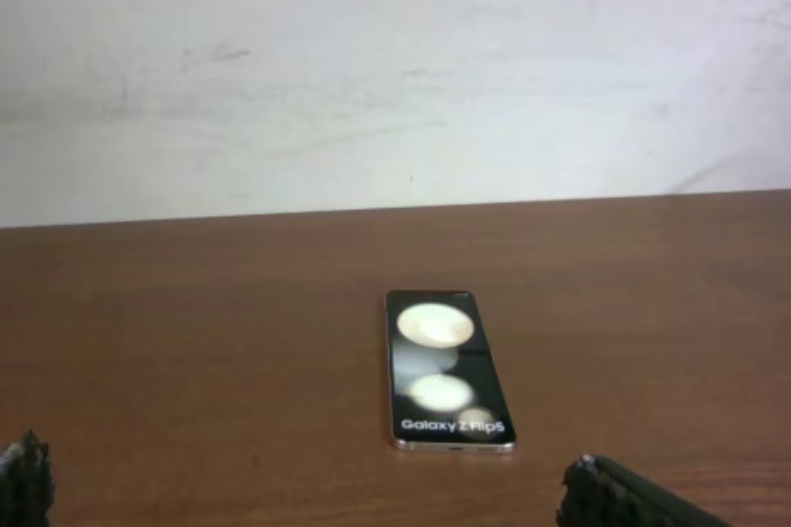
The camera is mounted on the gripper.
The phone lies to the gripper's right.
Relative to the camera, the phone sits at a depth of 34.4 centimetres.
